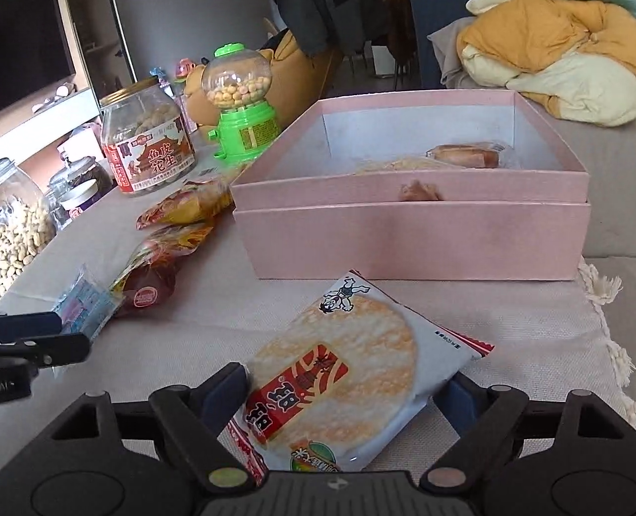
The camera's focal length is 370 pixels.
I want the one farther from the camera, the green candy dispenser located at x=240, y=100 or the spot at pixel x=383, y=313.
[a] the green candy dispenser located at x=240, y=100 [b] the spot at pixel x=383, y=313
a
Give the 3D distance separating the green candy dispenser located at x=240, y=100 and the open pink box located at x=412, y=234.
[a] 8 centimeters [b] 20 centimeters [c] 31 centimeters [d] 12 centimeters
c
Report the depth value at the white rice cracker packet located at x=351, y=368.
[a] 12 centimeters [b] 6 centimeters
a
camera to the open pink box located at x=412, y=234 distance pls
[a] 19 centimeters [b] 4 centimeters [c] 9 centimeters
a
Distance from camera to the labelled peanut jar located at x=145, y=141: does it exceed 30 centimeters?
[a] Yes [b] No
a
Determine the distance from the white rice cracker packet located at x=351, y=368 to the labelled peanut jar located at x=145, y=141.
[a] 81 centimeters [b] 41 centimeters
b
If you stretched a string from the spot at pixel x=38, y=428 straight to the spot at pixel x=352, y=224, how long would it be?
[a] 11 centimeters [b] 2 centimeters [c] 23 centimeters [d] 5 centimeters
c
How far is the spot at pixel x=436, y=355 from where the picture was taken?
[a] 12 centimeters [b] 35 centimeters [c] 20 centimeters
a
